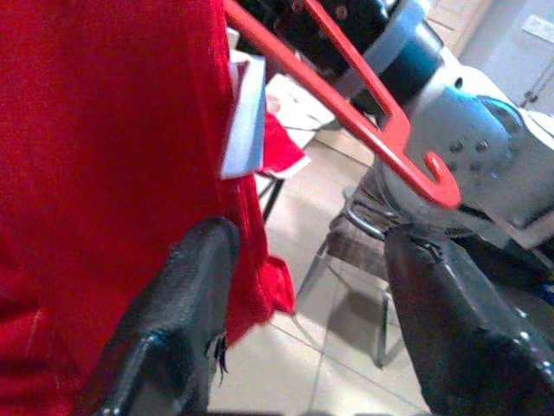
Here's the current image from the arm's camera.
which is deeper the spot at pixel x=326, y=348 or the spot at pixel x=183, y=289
That's the spot at pixel x=326, y=348.

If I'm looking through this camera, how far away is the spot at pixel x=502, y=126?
I'd estimate 16.6 cm.

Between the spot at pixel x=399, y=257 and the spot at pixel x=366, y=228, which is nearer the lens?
The spot at pixel x=399, y=257 is closer to the camera.

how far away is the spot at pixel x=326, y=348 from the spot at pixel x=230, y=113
~98.1 cm

